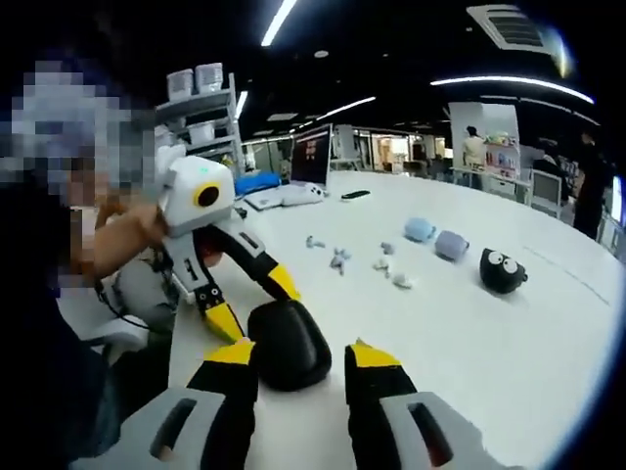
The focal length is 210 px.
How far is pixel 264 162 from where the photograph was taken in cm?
548.5

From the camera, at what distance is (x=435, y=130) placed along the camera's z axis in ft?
13.553

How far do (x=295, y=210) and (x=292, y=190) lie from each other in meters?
0.251

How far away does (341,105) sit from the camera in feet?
14.235

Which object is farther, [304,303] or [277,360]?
[304,303]

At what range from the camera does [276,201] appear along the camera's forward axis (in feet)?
2.176

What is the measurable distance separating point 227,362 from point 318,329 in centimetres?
8.5

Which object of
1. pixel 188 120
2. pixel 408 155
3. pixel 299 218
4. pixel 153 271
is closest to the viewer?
pixel 299 218

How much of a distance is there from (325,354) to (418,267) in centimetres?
18.6

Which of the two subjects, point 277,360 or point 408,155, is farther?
point 408,155

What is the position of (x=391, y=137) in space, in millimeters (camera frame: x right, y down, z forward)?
(2373, -3032, 4747)

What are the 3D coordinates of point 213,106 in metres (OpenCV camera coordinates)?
(-1.070, -1.648, 1.815)

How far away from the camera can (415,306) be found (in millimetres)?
184

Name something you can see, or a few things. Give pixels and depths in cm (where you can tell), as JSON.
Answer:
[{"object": "white bench", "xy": [490, 343]}, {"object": "earbud case", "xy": [287, 343], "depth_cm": 13.7}]

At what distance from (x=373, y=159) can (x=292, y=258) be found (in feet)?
18.889

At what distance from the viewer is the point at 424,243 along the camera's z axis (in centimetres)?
30.5

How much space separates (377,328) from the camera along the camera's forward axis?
170 mm

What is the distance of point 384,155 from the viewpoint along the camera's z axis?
500.5cm
